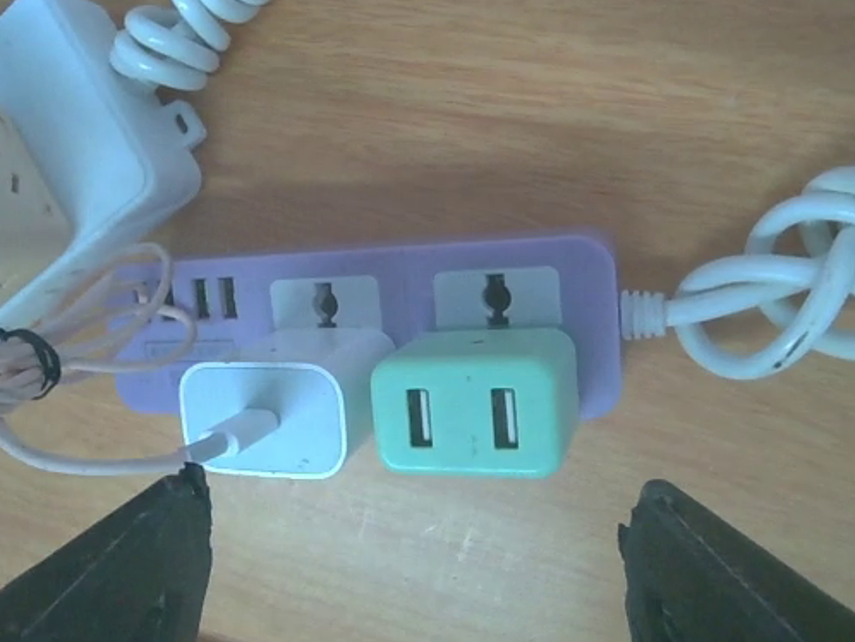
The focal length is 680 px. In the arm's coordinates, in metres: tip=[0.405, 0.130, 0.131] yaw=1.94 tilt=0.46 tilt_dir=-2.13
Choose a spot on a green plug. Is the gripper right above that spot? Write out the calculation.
Green plug: pixel (481, 400)
Where the gripper would land: (478, 425)
Offset right in the picture ≈ 0.000 m
Offset up in the picture ≈ 0.005 m
Picture right, in the arm's axes = (cos(yaw), sin(yaw)) = (cos(1.94), sin(1.94)) = (-0.361, 0.933)
Picture up, in the arm's axes = (-sin(yaw), cos(yaw)) = (-0.933, -0.361)
Move = offset right · picture right + offset up · picture up = 0.000 · (-0.361, 0.933) + 0.005 · (-0.933, -0.361) = (-0.005, -0.002) m
Target = tip + move = (0.405, 0.130) + (-0.005, -0.002) = (0.400, 0.128) m
Distance to move = √((-0.005)² + (-0.002)²) = 0.005 m
Lined up (within 0.02 m)? 0.005 < 0.02, so yes
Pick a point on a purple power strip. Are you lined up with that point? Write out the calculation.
Purple power strip: pixel (406, 270)
Where the gripper would land: (478, 425)
Offset right in the picture ≈ -0.029 m
Offset up in the picture ≈ 0.026 m
Picture right, in the arm's axes = (cos(yaw), sin(yaw)) = (cos(1.94), sin(1.94)) = (-0.361, 0.933)
Picture up, in the arm's axes = (-sin(yaw), cos(yaw)) = (-0.933, -0.361)
Move = offset right · picture right + offset up · picture up = -0.029 · (-0.361, 0.933) + 0.026 · (-0.933, -0.361) = (-0.014, -0.036) m
Target = tip + move = (0.405, 0.130) + (-0.014, -0.036) = (0.391, 0.094) m
Distance to move = √((-0.014)² + (-0.036)²) = 0.039 m
Lined up (within 0.02 m)? 0.039 ≥ 0.02, so no
